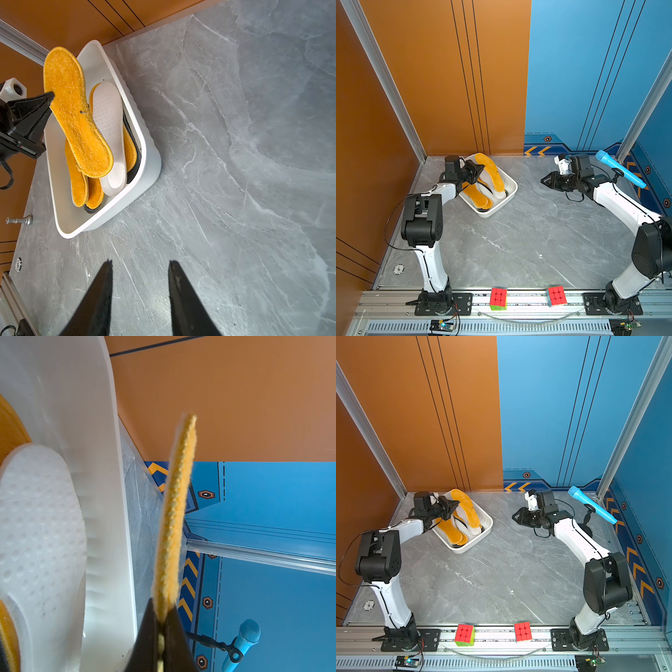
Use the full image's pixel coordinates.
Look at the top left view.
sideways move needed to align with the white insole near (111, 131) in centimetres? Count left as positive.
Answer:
5.9
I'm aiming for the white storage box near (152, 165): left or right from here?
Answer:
right
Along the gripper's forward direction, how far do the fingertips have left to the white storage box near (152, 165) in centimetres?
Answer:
19.1
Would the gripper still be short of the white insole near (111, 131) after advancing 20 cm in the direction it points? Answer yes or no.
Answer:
yes
